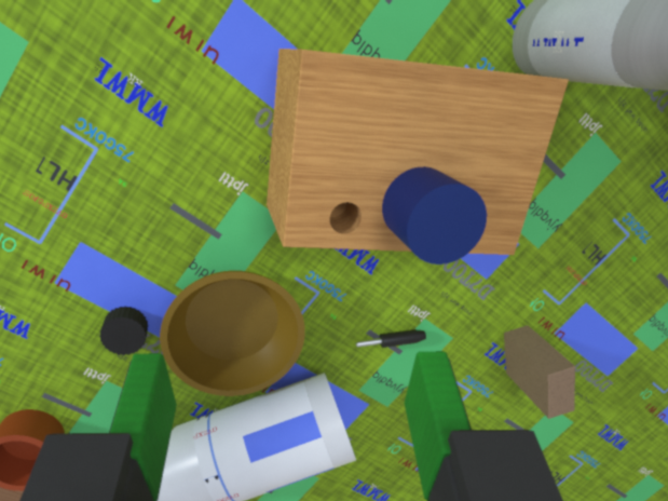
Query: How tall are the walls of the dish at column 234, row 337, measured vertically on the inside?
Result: 20 mm
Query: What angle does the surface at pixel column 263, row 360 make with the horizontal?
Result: 60 deg
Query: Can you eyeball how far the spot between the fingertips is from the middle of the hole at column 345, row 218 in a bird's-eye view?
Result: 44 mm
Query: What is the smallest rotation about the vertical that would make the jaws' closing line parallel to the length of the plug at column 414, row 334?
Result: 3 deg
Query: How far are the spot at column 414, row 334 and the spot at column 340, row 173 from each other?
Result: 160 mm
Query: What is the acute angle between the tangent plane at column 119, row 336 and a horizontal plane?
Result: 0 deg
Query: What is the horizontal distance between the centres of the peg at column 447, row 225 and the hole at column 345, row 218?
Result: 35 mm
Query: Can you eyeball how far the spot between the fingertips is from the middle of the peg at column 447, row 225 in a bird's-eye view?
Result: 79 mm
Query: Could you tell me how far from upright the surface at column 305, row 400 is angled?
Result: 15 deg
